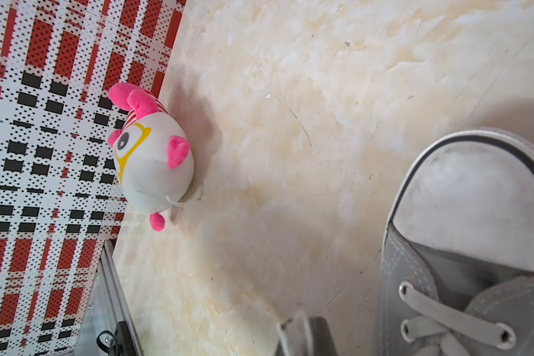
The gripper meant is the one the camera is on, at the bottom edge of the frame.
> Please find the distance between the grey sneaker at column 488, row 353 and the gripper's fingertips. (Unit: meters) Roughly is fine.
0.08 m
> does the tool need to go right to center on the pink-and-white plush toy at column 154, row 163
no
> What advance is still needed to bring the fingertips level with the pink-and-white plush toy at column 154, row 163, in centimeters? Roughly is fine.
23 cm
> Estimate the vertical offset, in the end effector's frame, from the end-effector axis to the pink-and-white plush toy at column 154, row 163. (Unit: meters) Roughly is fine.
0.04 m down
